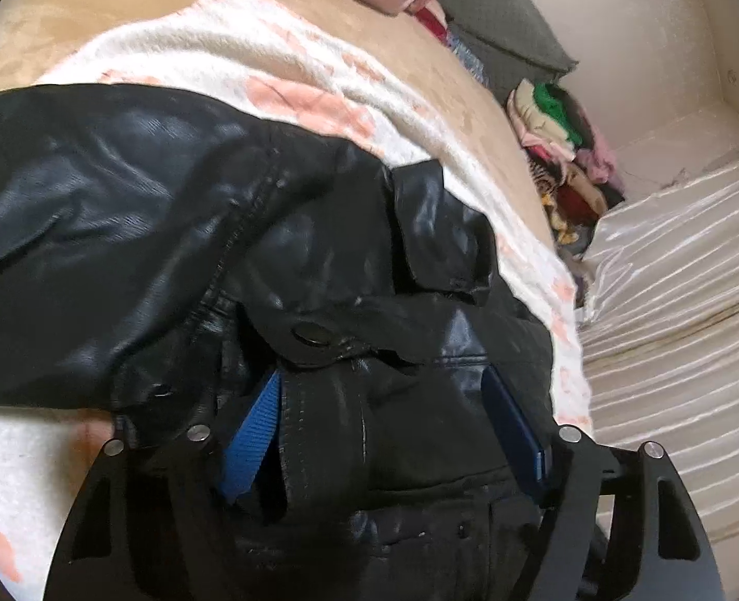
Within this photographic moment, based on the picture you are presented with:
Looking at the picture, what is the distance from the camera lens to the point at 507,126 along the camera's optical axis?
50.60 inches

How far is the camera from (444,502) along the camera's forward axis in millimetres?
196

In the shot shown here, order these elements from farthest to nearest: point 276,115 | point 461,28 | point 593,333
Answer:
point 593,333, point 461,28, point 276,115

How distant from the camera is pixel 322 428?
10.2 cm

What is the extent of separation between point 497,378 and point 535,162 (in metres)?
1.716

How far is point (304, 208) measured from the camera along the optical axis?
176mm

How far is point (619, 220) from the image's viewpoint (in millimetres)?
1518

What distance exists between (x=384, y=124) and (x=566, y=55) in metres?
2.042

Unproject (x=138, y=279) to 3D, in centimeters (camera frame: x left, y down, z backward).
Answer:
(8.6, -0.7, -9.5)

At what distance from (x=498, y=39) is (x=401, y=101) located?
5.384 feet

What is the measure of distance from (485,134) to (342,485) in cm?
95.8

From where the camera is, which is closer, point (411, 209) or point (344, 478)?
point (344, 478)

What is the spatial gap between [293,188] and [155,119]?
0.089m

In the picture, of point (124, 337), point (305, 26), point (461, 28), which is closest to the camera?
point (124, 337)

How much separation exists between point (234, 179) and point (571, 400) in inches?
27.54

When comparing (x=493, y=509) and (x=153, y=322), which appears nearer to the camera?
(x=153, y=322)

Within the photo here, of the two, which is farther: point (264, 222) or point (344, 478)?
point (264, 222)

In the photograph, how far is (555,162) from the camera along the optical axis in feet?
4.497

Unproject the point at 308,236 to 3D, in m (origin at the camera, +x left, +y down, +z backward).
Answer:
(0.035, -0.036, -0.177)

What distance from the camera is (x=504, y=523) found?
23.7cm

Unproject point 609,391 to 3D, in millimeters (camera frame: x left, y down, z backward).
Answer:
(-1344, 528, -1368)

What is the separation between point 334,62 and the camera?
0.955 ft

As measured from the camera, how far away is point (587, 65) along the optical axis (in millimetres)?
1297
